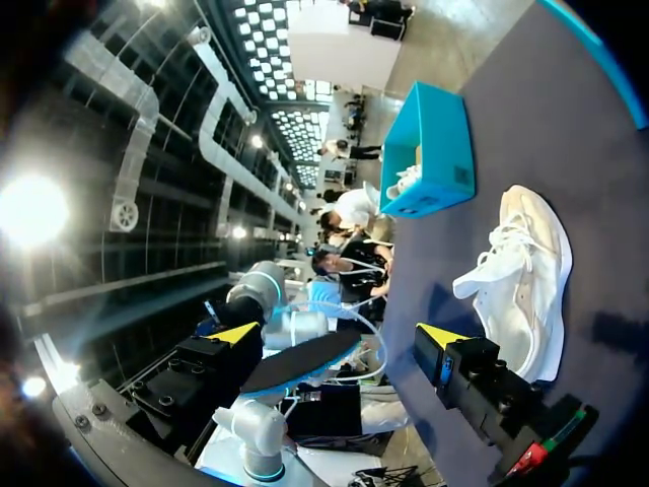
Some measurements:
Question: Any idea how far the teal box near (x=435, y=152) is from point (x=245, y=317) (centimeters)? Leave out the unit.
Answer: 48.2

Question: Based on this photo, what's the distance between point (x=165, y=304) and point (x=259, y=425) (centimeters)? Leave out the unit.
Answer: 574.1

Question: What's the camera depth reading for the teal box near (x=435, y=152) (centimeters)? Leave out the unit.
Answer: 38.5

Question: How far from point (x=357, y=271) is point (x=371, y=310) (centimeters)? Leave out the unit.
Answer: 188.5

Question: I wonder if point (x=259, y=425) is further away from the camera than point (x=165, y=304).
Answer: No.

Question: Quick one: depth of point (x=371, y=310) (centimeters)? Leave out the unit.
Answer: 332.8

